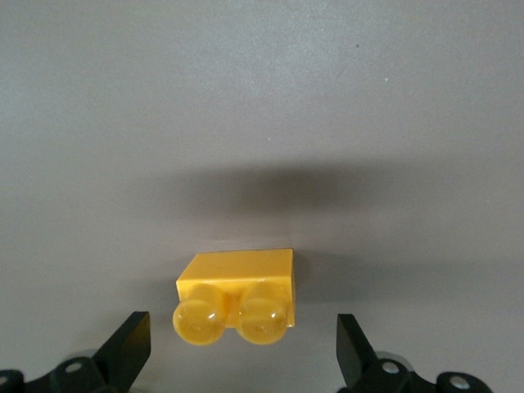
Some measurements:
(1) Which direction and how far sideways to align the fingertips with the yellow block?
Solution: Left: 0.2 cm.
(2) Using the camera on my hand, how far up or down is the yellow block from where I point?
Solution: Up: 1.3 cm.
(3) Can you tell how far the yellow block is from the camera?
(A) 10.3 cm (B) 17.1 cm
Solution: B
